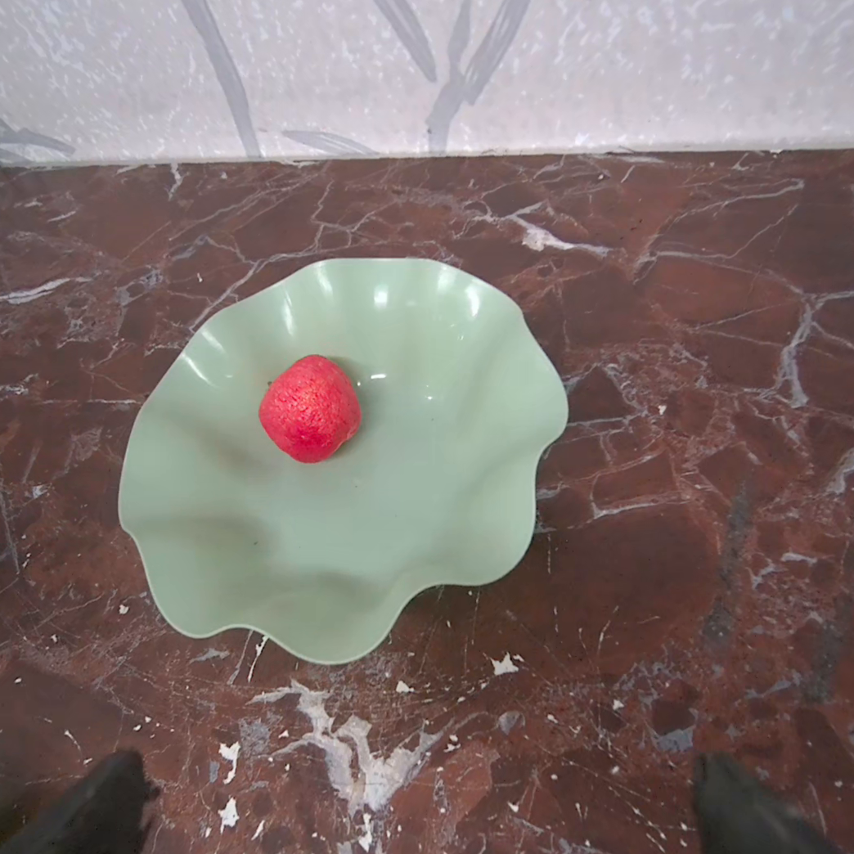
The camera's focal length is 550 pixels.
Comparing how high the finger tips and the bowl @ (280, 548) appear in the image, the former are lower.
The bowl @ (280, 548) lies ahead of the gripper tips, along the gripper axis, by 198 millimeters.
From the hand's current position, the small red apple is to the left.
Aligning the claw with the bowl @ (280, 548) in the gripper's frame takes 71 millimeters to the left and 95 millimeters down.
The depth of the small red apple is 306 millimeters.
